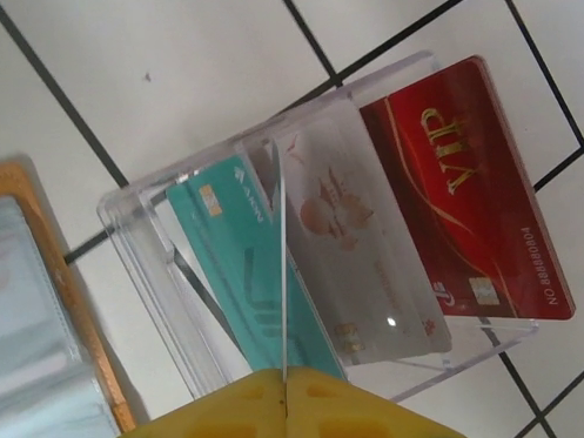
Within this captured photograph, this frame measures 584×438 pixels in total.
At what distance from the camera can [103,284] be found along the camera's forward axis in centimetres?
17.8

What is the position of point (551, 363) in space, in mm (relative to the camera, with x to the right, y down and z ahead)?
(134, 75, 242)

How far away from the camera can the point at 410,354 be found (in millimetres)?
157

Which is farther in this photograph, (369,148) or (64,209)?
(64,209)

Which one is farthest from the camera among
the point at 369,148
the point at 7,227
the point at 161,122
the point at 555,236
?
the point at 555,236

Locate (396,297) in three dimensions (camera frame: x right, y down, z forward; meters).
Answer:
(0.034, 0.026, 0.152)

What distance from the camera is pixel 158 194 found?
17.5 cm

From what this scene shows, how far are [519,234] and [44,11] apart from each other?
0.18m

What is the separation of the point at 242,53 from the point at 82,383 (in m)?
0.14

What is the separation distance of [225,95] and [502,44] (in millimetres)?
140

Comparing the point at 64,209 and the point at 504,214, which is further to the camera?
the point at 64,209

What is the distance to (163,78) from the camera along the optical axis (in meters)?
0.18

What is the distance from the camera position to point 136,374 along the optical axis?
0.599ft

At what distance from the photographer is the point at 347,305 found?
0.16 meters

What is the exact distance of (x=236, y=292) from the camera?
0.16 m

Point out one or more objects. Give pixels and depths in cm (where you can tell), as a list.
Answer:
- red VIP card (464,183): 15.0 cm
- clear plastic box (147,289)
- white card (358,254): 15.2 cm
- teal card (234,260): 15.4 cm

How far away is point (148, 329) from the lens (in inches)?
7.23

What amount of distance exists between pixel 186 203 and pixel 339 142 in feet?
0.18
